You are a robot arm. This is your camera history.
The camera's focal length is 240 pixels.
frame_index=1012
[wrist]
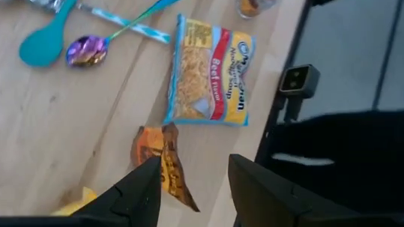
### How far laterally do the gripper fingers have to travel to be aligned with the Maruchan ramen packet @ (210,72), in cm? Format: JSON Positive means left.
{"left_cm": -3.8}

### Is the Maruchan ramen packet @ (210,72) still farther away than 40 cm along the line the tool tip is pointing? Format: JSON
{"estimate": false}

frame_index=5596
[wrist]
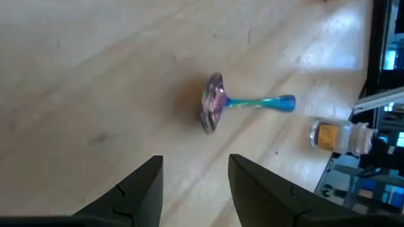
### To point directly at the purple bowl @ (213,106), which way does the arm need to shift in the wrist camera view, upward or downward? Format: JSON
{"estimate": "up"}

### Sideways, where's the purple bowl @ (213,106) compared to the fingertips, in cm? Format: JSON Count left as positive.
{"left_cm": -1.3}

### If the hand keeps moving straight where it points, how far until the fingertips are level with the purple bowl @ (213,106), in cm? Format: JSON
{"estimate_cm": 3.3}

